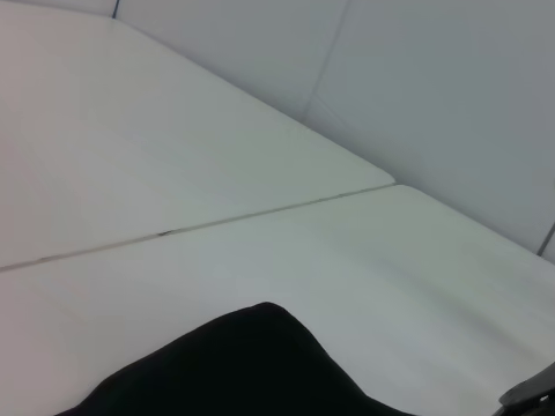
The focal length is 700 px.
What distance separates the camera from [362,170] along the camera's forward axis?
3.065ft

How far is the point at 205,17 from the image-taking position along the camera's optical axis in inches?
43.61

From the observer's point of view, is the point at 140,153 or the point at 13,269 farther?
the point at 140,153

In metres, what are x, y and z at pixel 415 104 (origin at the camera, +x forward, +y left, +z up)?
(0.949, -0.188, 0.141)

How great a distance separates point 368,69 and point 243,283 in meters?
0.531

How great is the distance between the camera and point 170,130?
0.799 metres

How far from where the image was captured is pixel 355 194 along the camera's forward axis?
32.82 inches

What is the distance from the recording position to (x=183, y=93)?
0.954m

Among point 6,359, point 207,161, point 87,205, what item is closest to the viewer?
point 6,359

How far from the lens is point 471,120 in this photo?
91.2 centimetres

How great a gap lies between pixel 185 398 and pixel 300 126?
68.7cm

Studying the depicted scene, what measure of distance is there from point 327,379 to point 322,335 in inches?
3.12

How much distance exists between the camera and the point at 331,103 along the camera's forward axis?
101.9 cm

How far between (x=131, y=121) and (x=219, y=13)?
15.24 inches

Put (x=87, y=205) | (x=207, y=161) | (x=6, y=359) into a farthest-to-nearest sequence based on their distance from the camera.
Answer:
(x=207, y=161) > (x=87, y=205) > (x=6, y=359)

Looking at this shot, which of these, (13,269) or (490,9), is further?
(490,9)

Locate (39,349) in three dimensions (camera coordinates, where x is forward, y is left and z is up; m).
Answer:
(0.391, 0.128, -0.077)

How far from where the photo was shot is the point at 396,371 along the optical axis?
0.504 metres

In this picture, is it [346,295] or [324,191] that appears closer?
[346,295]

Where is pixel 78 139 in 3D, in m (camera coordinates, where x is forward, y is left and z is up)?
(0.676, 0.189, 0.066)

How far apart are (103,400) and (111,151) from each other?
35.7 centimetres

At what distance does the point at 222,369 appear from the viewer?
0.408 metres

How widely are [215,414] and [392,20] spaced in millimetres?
705
